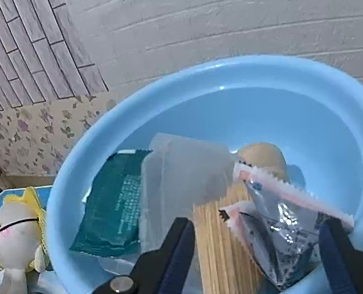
Tell me how far it is between the spot at pixel (40,221) and the dark green packet located at (114,207). I need it in mm. Roughly is fine. Use a full sentence.
A straight line from the spot at pixel (40,221) to the dark green packet located at (114,207) would be 165 mm long.
How far back from the lens is the dark green packet located at (114,207)? I need it in mm. Roughly is fine. Use a full sentence.
Looking through the camera, the dark green packet located at (114,207) is about 191 mm away.
In three-dimensional space, how far apart are the white sunflower plush located at (14,237) and the grey snack packet located at (286,232)? I need it in mm. Roughly is fine. Use a full sentence.
The Euclidean distance from the white sunflower plush located at (14,237) to the grey snack packet located at (286,232) measures 279 mm.
The white sunflower plush located at (14,237) nearer to the lens than the grey snack packet located at (286,232)? Return a boolean.
false
distance camera the spot at pixel (71,139)
I need it in mm. Roughly is fine. Use a full sentence.
The camera depth at the spot at pixel (71,139) is 1096 mm.
Measure the spot at pixel (20,85) to the spot at pixel (289,108), straight line. I need it in mm. Roughly is fine. Use a full sentence.
The segment joining the spot at pixel (20,85) and the spot at pixel (289,108) has a length of 1008 mm.
Guess how far the spot at pixel (34,145) is from the lens. I need it in mm. Roughly is fine. Use a full sentence.
In camera coordinates, the spot at pixel (34,145) has a depth of 1215 mm.
How far into the scene is the spot at pixel (240,166), counting from the camera? I need it in mm. Roughly is fine. Use a full sentence.
The camera depth at the spot at pixel (240,166) is 147 mm.
